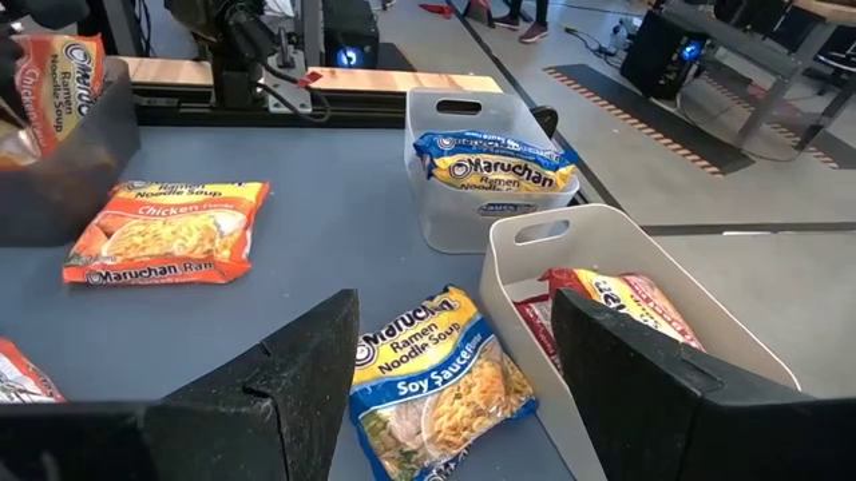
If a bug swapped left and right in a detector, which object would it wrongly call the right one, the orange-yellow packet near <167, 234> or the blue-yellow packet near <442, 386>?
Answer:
the orange-yellow packet
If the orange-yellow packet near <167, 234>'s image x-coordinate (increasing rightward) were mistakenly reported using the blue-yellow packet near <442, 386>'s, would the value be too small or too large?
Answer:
too large
